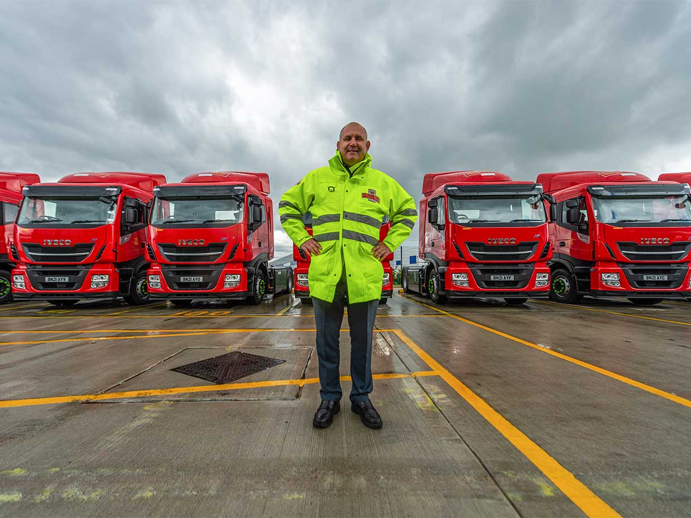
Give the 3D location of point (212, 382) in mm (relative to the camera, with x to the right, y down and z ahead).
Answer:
(-1107, 1026, 2788)

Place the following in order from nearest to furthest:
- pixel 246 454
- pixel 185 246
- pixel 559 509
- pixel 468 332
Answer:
1. pixel 559 509
2. pixel 246 454
3. pixel 468 332
4. pixel 185 246

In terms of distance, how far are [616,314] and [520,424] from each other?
6765 millimetres

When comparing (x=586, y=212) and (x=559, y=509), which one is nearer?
(x=559, y=509)

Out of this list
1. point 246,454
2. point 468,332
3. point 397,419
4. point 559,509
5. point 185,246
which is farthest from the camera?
point 185,246

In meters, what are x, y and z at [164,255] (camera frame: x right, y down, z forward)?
(-4.11, -0.07, 7.56)

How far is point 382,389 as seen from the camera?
2.69 meters

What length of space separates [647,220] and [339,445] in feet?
30.8

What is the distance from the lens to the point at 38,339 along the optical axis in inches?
175

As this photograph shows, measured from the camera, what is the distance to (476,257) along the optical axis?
7.65 metres

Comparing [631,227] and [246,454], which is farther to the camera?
[631,227]

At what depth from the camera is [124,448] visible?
1785 mm

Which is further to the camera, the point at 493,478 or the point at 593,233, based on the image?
the point at 593,233

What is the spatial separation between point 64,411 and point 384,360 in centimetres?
262

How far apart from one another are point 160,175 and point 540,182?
1189 centimetres

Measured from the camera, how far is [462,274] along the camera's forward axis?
25.6 ft

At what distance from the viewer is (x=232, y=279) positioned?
7.74 meters

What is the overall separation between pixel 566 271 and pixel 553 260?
0.42 meters

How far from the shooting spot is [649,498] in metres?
1.46

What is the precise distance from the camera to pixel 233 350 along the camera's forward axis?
12.6ft

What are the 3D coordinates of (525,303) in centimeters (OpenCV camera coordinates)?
(485, 121, 933)

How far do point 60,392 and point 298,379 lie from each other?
1833 millimetres

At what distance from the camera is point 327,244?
2158 millimetres
